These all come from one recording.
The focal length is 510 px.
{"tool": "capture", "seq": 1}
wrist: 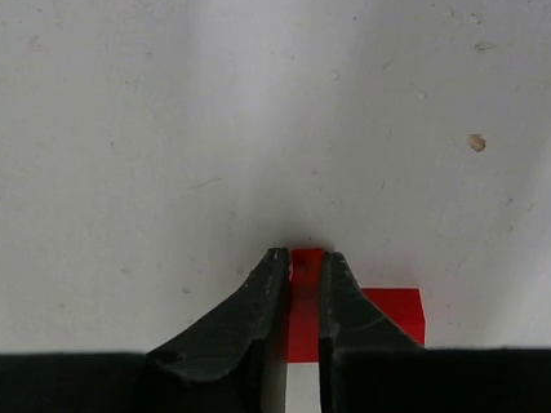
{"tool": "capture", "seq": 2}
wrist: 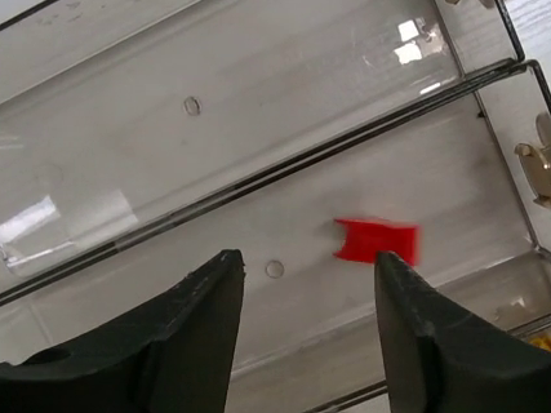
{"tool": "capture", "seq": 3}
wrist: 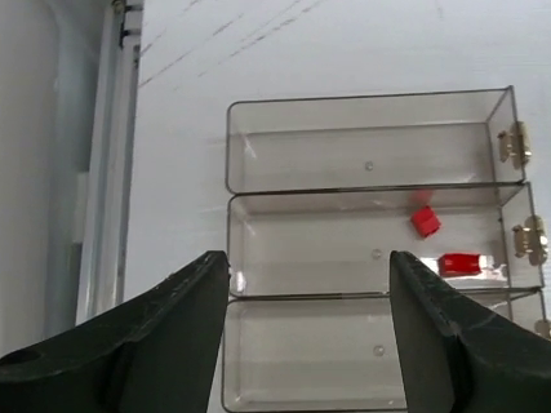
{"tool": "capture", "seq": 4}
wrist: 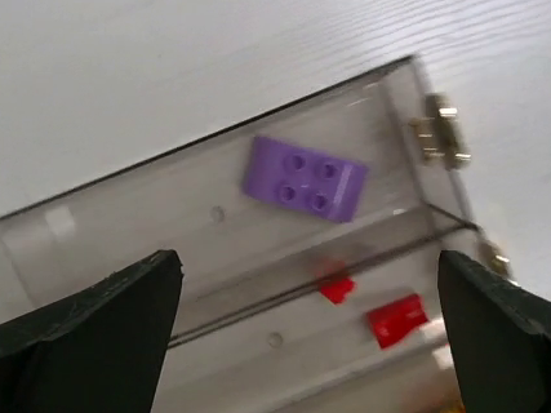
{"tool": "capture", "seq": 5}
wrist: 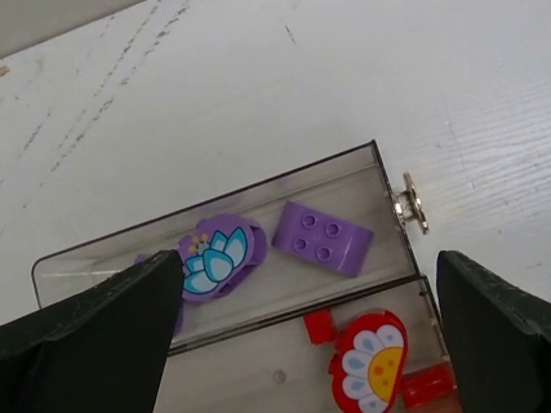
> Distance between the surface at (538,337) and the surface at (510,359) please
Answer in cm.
1.0
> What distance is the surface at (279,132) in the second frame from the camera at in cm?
21.5
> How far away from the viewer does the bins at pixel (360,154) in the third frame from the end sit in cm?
44.5
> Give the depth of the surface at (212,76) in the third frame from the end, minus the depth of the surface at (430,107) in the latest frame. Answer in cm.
15.4
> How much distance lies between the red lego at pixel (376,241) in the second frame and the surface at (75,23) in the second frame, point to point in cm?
15.8
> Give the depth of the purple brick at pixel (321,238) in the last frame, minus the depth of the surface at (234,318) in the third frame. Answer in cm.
-10.2
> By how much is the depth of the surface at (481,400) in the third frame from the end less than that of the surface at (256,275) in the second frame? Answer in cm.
16.7
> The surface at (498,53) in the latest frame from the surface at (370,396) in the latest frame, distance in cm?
23.6
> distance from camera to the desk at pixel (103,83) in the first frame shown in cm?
12.9
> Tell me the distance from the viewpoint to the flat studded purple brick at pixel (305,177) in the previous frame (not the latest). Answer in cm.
25.3
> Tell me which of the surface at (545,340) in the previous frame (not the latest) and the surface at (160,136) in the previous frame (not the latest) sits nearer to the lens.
surface at (545,340) in the previous frame (not the latest)
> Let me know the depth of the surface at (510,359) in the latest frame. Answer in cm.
8.5
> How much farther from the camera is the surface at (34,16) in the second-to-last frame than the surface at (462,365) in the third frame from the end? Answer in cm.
19.5
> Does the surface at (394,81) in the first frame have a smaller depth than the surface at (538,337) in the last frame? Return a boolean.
false
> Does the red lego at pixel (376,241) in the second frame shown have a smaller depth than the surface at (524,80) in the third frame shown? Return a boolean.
true
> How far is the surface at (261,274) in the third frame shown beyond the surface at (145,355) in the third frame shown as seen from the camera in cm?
34.1
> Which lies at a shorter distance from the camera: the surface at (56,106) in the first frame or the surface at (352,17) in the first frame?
surface at (352,17) in the first frame
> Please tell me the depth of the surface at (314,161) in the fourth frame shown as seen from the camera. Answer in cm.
25.2
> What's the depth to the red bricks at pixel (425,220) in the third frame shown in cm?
40.6
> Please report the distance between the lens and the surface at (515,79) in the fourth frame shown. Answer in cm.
26.5
